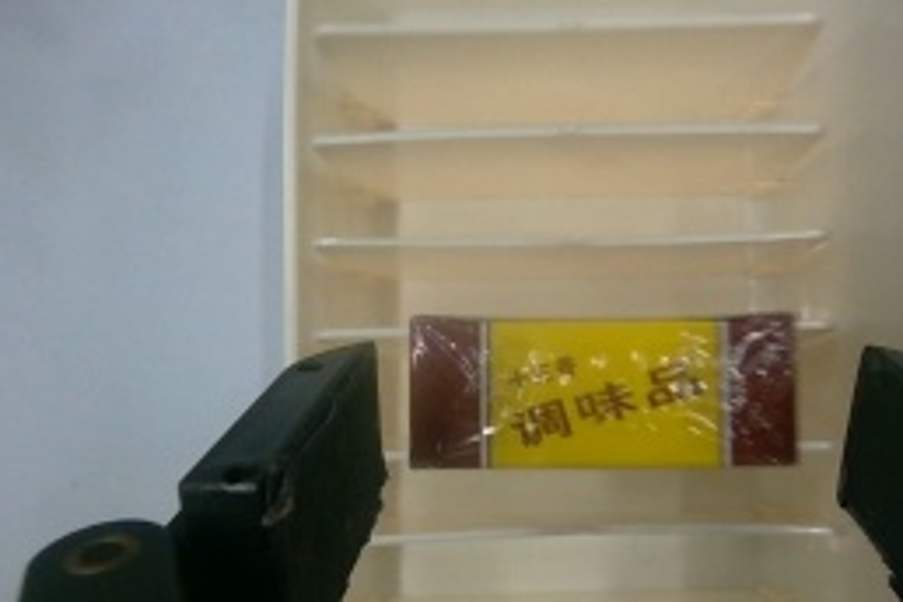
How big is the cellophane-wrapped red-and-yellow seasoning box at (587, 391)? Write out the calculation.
True span ≈ 5.6 cm
Edges: (410, 393), (792, 389)
Span in pixels = sqrt((792 - 410)^2 + (393 - 389)^2) = 382 px
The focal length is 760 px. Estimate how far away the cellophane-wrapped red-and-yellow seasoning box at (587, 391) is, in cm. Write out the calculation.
Distance from the camera = focal length * true span / span in pixels = 760 * 5.6 / 382 = 11.1 cm
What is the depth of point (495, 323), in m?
0.114
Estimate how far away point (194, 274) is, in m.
0.241
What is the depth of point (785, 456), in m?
0.105
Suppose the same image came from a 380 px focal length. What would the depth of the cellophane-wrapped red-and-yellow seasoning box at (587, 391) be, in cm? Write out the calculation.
Distance from the camera = focal length * true span / span in pixels = 380 * 5.6 / 382 = 5.6 cm
